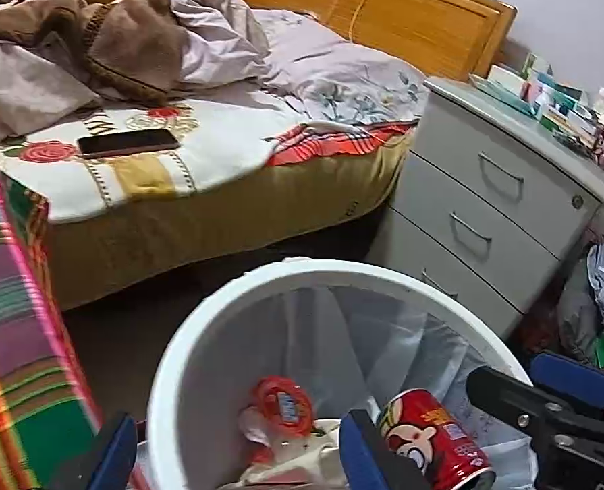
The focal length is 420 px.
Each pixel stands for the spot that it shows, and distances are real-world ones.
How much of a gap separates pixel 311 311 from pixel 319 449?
101 mm

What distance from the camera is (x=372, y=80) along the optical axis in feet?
3.011

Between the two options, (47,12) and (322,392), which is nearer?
(322,392)

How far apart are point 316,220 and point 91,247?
0.424 meters

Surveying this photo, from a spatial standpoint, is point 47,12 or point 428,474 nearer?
point 428,474

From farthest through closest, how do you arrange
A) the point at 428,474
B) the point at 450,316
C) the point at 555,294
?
1. the point at 555,294
2. the point at 450,316
3. the point at 428,474

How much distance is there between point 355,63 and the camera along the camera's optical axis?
36.47 inches

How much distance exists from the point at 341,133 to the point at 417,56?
500 millimetres

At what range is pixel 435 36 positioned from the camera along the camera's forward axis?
3.417ft

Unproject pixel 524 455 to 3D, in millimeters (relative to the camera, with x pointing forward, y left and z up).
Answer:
(212, -148, -124)

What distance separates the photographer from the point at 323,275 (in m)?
0.277

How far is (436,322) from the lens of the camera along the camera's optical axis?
28.7 cm

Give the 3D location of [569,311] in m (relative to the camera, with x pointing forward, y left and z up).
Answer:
(0.463, -0.357, -0.069)

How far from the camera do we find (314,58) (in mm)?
960

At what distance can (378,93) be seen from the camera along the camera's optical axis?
0.908m

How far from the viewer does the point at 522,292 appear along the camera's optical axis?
71.9 cm

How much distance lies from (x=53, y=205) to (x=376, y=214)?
2.216ft

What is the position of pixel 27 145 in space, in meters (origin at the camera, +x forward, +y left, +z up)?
(0.551, 0.428, 0.179)

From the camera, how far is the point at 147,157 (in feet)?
1.920

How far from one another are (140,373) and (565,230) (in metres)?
0.774

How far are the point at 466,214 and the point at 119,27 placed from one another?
77.5 cm

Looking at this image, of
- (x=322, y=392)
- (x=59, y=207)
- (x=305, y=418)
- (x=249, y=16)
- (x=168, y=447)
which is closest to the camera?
(x=168, y=447)

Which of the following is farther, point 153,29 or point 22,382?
point 153,29
